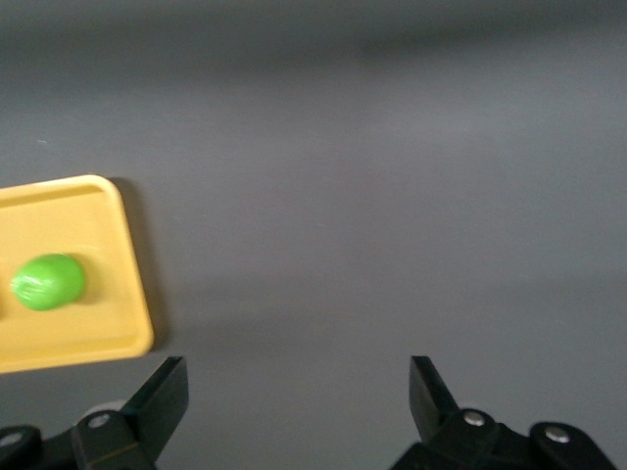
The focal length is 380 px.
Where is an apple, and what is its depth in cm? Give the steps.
Position in the image: (46, 282)
Endpoints: (39, 257), (56, 308)
Size in pixels = sqrt((56 - 39)^2 + (308 - 257)^2) = 54 px
True size: about 7.4 cm
Distance from the camera = focal length * true size / size in pixels = 380 * 7.4 / 54 = 52.1 cm
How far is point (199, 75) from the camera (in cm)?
50.4
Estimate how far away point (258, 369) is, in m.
0.575
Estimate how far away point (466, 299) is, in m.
0.539
